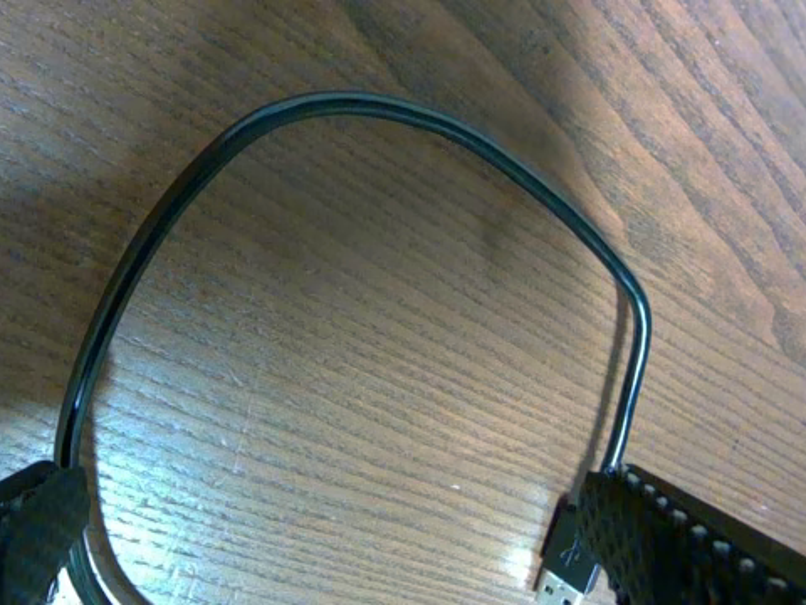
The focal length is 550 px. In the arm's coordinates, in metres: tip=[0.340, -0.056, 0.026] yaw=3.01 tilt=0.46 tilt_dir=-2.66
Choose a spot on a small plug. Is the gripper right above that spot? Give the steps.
Small plug: at (570, 565)
Spot straight below the gripper: (274, 417)
Gap right in the picture: about 0.089 m
Gap up in the picture: about -0.058 m
Picture right, in the arm's axes = (cos(yaw), sin(yaw)) = (cos(3.01), sin(3.01)) = (-0.991, 0.131)
Picture up, in the arm's axes = (-sin(yaw), cos(yaw)) = (-0.131, -0.991)
Move = gap right * picture right + gap up * picture up = 0.089 * (-0.991, 0.131) + (-0.058) * (-0.131, -0.991) = (-0.081, 0.069) m
Target = tip + move = (0.340, -0.056) + (-0.081, 0.069) = (0.259, 0.013) m
Distance to move = sqrt((-0.081)^2 + 0.069^2) = 0.106 m
Lined up (within 0.02 m)? 0.106 >= 0.02, so no
